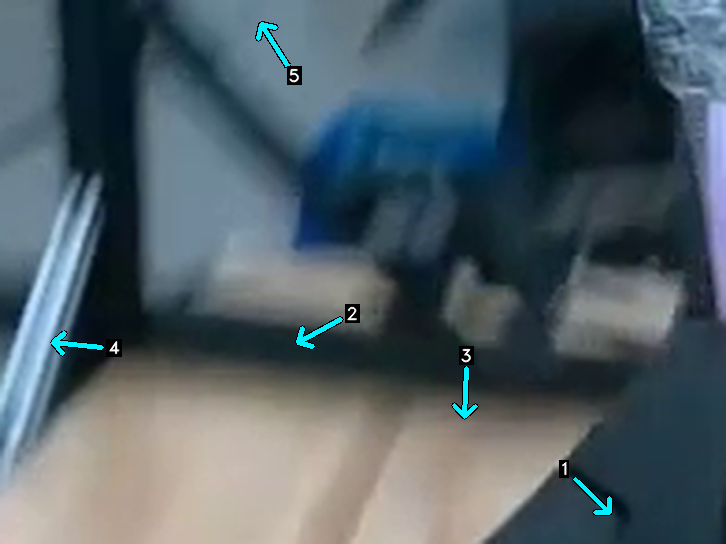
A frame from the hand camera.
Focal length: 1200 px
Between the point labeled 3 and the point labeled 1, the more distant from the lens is the point labeled 3.
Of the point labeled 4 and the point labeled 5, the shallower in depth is the point labeled 4.
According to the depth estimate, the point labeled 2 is 76 centimetres from the camera.
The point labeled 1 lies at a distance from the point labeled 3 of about 65 centimetres.
